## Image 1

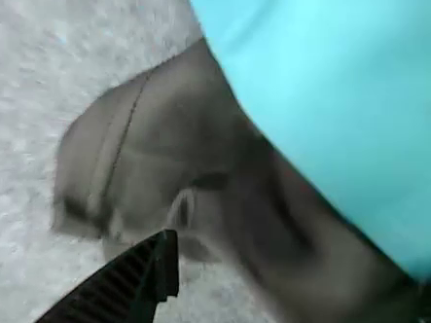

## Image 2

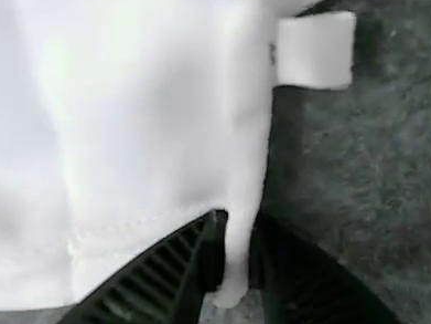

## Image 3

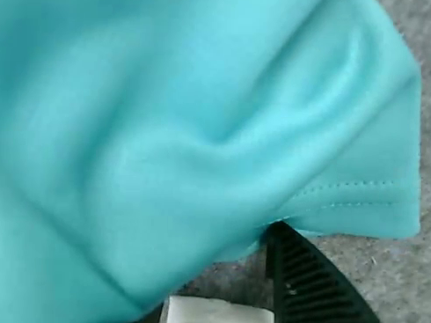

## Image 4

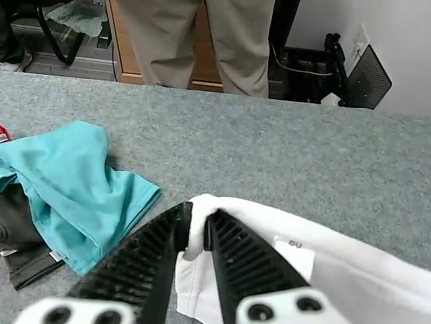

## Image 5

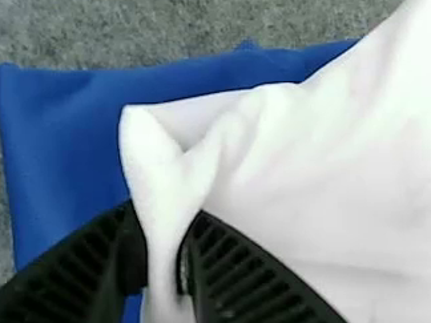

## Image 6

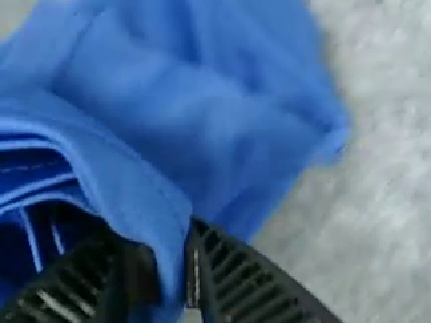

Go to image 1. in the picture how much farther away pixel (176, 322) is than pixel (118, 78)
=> 4.4 cm
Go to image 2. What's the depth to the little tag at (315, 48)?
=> 10.9 cm
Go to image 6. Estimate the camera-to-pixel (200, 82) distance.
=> 18.8 cm
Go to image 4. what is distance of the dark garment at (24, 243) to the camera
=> 39.5 cm
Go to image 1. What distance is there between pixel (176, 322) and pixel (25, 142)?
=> 10.3 cm
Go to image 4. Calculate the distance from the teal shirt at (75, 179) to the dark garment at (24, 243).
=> 9.9 cm
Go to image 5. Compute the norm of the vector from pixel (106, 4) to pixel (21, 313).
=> 16.8 cm
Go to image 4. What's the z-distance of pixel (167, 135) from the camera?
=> 52.2 cm
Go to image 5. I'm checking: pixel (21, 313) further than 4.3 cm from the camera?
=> Yes
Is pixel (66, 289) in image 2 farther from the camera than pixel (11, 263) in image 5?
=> No
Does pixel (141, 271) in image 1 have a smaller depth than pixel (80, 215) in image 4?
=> Yes
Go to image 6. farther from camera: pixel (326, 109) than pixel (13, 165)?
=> Yes
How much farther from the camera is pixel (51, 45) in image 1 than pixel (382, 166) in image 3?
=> 3.6 cm
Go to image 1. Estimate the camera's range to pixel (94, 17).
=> 14.7 cm
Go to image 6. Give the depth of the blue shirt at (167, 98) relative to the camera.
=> 18.5 cm
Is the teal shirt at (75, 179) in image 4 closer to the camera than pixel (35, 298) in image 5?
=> No
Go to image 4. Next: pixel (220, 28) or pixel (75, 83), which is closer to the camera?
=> Pixel (75, 83)
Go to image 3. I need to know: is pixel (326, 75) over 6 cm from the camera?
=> Yes
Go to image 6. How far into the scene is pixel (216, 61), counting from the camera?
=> 19.9 cm
